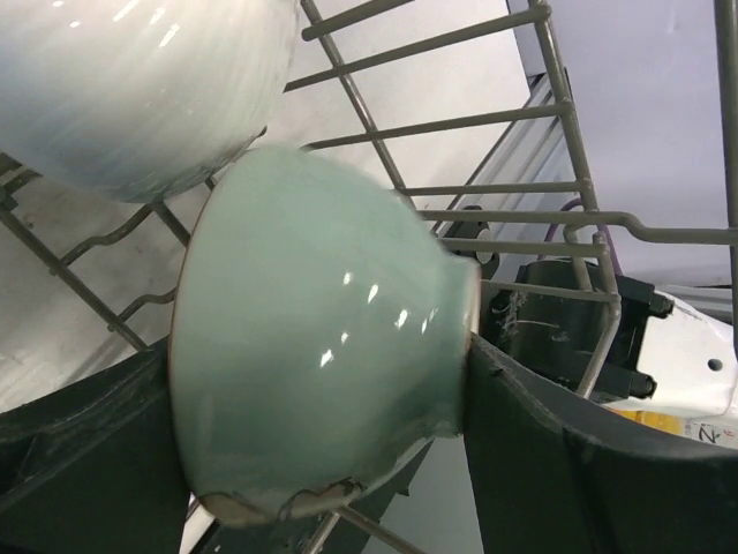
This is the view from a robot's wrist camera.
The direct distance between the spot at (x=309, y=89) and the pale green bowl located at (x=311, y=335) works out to 21.9 centimetres.
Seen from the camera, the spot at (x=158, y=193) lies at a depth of 13.0 centimetres.
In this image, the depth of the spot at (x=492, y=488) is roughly 10.8 centimetres.
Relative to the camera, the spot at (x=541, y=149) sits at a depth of 51.2 centimetres.
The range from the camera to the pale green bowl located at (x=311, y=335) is 10.5 centimetres.
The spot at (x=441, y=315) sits 12.0 centimetres from the camera.
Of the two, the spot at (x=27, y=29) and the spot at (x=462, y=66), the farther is the spot at (x=462, y=66).
